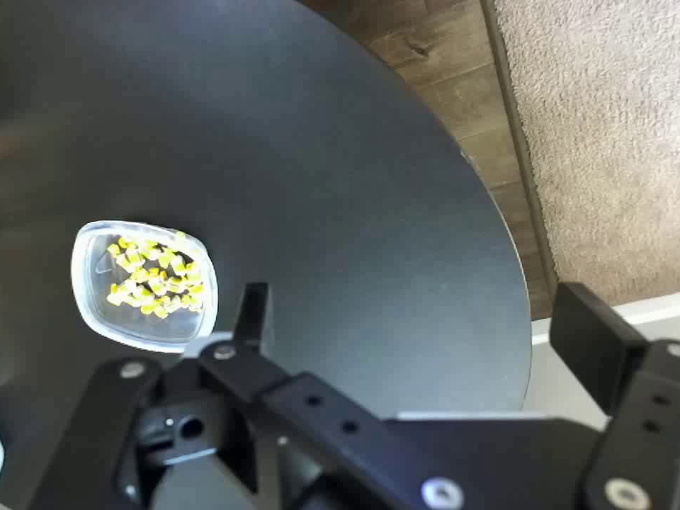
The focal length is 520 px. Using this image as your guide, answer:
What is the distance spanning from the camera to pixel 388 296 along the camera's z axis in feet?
2.142

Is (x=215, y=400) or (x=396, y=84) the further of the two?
(x=396, y=84)

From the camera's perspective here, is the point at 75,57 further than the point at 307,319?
No

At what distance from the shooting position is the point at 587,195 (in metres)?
1.428

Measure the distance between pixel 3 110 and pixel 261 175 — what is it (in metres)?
0.306

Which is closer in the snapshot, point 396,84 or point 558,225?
point 396,84

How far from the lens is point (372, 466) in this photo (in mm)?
74

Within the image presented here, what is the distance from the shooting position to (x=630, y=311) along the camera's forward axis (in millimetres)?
1571

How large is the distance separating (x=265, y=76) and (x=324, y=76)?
0.201ft

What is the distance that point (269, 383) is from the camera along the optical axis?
0.329 ft

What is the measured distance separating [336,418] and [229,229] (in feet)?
1.838

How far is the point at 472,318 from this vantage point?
658 mm

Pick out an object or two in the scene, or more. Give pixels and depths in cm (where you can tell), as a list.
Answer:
- clear container [152, 331]
- candy [156, 284]: 67.1 cm
- black table [358, 234]: 61.2 cm

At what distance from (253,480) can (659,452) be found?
71mm

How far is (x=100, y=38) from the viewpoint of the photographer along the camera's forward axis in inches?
20.91

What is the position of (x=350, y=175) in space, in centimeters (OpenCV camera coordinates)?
(1.1, -8.8, 57.6)

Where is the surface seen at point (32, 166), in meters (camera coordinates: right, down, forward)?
(-0.371, -0.107, 0.613)

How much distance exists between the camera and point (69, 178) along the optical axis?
615 millimetres
